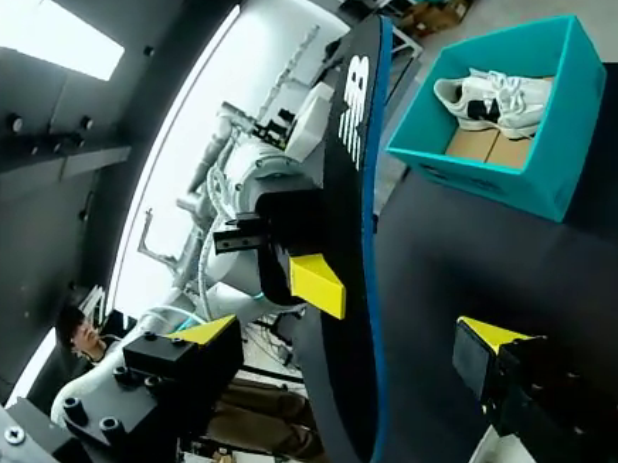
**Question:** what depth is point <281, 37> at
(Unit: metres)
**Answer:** 3.948 m

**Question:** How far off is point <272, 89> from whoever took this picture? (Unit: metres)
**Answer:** 3.498 m

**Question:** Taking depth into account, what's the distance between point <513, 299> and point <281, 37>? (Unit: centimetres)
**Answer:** 483.1 cm

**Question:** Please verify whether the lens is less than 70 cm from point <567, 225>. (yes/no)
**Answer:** yes

